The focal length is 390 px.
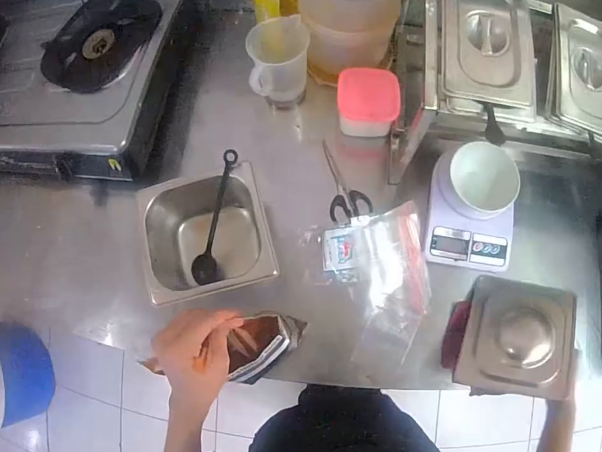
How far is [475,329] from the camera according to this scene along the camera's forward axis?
0.495 meters

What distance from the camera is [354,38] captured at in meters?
0.572

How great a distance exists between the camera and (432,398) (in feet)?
4.040

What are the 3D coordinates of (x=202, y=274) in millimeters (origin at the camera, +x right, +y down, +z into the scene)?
(-144, 70, 557)

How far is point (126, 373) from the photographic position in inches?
49.50

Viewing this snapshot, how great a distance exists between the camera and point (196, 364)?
0.312 metres

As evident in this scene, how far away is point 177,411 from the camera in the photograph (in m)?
0.335

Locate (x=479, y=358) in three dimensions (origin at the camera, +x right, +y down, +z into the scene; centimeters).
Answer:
(23.4, 18.3, 46.9)

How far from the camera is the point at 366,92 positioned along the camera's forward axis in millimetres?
567

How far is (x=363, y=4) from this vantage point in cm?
54.5

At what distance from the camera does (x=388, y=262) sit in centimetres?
56.0

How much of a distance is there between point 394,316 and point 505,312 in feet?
0.533

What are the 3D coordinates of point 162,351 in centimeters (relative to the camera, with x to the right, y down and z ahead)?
(-12.9, 11.4, 33.1)
